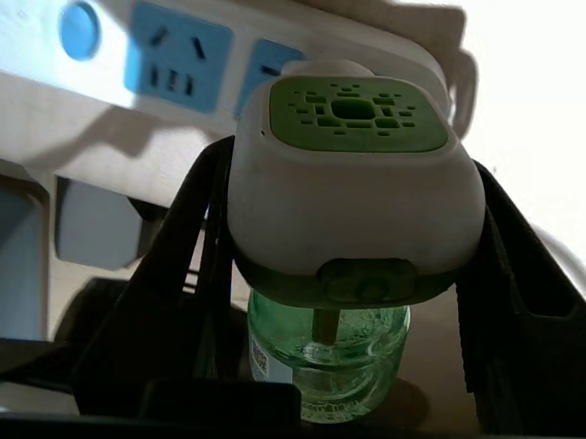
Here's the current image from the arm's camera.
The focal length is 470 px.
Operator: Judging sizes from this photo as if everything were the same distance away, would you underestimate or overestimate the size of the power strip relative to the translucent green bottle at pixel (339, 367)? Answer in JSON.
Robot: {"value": "underestimate"}
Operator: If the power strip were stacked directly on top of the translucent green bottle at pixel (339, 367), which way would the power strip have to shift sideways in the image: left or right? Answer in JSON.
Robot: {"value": "right"}
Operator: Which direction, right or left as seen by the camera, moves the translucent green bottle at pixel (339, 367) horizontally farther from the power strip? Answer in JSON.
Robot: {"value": "right"}
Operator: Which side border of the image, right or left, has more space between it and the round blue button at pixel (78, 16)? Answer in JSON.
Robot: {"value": "right"}
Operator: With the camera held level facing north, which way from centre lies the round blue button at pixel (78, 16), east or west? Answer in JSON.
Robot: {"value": "west"}
